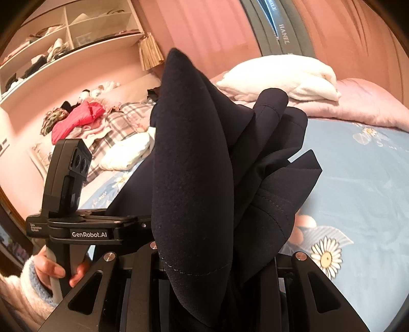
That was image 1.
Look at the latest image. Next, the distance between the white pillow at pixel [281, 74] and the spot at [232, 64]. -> Roughly 81.9 cm.
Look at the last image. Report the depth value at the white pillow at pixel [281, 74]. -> Roughly 43.4 cm.
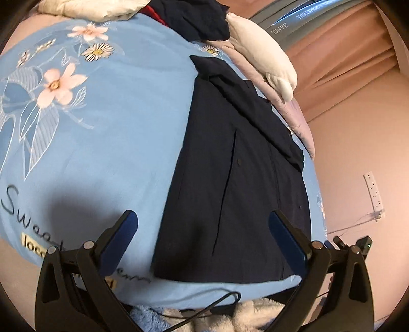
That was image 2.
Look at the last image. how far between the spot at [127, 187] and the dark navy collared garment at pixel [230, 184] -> Roughly 16.1 cm.
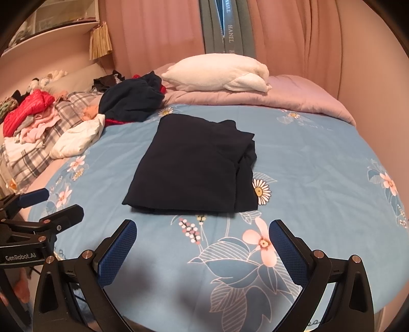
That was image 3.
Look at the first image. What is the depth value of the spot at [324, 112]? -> Roughly 40.5 cm.
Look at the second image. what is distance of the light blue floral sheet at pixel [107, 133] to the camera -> Roughly 16.6 cm.
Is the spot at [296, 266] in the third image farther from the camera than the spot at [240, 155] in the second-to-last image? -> No.
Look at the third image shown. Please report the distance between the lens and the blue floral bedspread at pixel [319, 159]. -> Roughly 35.5 cm.
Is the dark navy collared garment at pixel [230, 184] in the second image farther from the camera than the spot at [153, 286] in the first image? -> Yes.
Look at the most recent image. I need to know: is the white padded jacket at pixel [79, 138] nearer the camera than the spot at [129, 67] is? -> Yes.
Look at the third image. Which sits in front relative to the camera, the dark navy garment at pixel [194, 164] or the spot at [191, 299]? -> The spot at [191, 299].
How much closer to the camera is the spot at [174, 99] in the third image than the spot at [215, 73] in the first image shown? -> 45.2 cm.
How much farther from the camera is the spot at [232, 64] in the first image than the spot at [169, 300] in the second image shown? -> 91.5 cm.
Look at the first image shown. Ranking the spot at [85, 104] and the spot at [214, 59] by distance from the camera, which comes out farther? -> The spot at [214, 59].
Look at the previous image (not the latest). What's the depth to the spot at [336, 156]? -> Roughly 115.3 cm.
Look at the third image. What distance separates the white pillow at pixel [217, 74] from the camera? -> Roughly 60.6 cm.
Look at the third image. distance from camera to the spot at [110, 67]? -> Roughly 112.4 cm.
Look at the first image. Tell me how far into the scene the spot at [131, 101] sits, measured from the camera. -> Roughly 108.9 cm.
